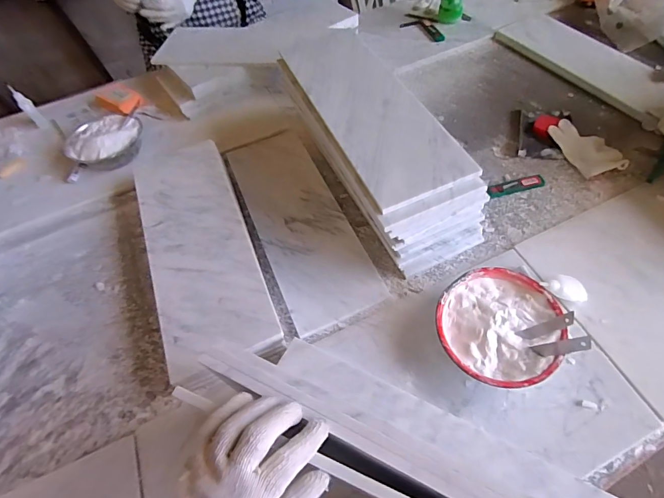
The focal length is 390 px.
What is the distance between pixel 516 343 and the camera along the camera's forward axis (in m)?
0.498

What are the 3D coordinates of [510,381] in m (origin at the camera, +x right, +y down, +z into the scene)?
(0.223, 0.164, 0.466)

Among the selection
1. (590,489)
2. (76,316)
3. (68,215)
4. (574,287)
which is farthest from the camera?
(68,215)

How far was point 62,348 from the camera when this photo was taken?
0.667 m

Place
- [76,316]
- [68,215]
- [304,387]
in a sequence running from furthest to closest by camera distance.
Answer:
[68,215]
[76,316]
[304,387]

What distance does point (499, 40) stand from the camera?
1013 mm

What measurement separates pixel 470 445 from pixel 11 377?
678 millimetres

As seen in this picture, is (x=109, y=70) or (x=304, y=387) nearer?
(x=304, y=387)

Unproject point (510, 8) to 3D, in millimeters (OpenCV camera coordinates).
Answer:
(517, -691, 1082)

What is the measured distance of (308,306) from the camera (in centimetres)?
62.7

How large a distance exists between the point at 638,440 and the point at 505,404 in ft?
0.521

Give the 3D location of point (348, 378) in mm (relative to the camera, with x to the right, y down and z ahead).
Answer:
(24, 168, 511)

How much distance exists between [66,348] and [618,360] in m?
0.824

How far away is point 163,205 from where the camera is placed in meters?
0.729

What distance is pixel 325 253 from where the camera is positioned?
0.680 m

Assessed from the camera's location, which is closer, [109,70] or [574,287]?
[574,287]

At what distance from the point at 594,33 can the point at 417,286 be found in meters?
0.935

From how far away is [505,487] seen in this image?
1.359 feet

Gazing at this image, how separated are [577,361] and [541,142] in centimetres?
47.2

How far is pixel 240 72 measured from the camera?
3.109 feet

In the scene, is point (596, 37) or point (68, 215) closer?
point (68, 215)

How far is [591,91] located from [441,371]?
76.8 centimetres

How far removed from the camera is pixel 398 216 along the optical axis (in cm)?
50.8
